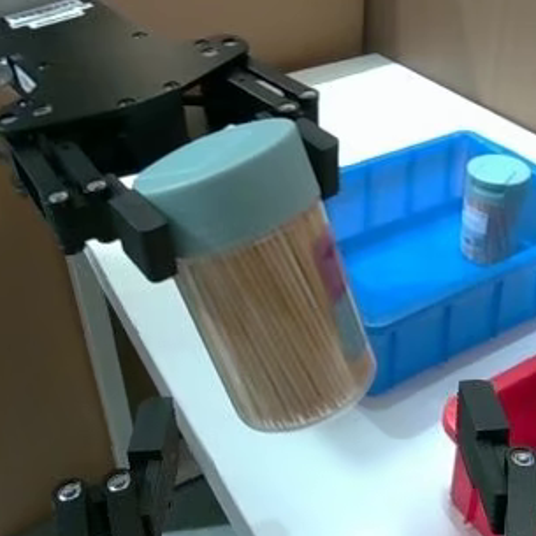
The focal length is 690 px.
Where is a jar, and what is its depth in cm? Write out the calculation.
Location: (262, 282)
Edges: (206, 135), (326, 414)
Size in the image = √((326 - 206)² + (414 - 135)²) = 304 px
True size ≈ 8.7 cm
Depth = focal length · true size / size in the image = 690 · 8.7 / 304 = 19.7 cm
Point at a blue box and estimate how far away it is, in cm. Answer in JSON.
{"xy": [431, 303], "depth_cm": 43.2}
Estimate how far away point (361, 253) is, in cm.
58.6
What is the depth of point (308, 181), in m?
0.187
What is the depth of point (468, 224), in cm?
56.1
